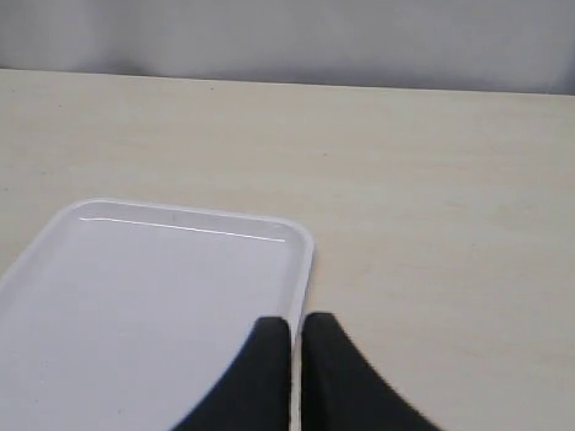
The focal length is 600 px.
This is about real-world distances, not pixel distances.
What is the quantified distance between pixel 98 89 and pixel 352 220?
341mm

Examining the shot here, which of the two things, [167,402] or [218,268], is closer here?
[167,402]

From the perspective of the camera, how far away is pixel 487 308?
39.0 cm

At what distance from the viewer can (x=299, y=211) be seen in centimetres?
47.1

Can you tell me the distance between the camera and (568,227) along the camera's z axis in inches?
18.22

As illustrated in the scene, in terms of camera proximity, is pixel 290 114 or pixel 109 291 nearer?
pixel 109 291

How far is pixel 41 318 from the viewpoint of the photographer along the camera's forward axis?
369mm

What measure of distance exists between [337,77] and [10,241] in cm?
38.9

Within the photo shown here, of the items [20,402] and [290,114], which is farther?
[290,114]

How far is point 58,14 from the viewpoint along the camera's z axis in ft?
2.145

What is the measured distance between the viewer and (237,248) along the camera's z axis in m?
0.431

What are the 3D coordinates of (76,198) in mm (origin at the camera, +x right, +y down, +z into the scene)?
(-167, -14, 478)

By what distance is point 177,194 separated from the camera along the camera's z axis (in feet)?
1.595

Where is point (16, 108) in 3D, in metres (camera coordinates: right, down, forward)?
(-0.272, -0.107, 0.606)

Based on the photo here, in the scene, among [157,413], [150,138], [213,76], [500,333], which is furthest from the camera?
[213,76]

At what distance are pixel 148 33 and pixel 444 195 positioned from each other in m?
0.371

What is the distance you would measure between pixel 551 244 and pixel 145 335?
0.293 metres

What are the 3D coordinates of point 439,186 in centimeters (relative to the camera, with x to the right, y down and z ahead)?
(12.5, -2.4, 50.4)

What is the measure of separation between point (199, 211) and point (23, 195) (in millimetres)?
148

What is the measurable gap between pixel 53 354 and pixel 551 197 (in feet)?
1.273

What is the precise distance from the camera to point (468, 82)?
2.169 ft

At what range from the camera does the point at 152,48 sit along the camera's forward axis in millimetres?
667

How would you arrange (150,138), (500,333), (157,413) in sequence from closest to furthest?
(157,413) → (500,333) → (150,138)
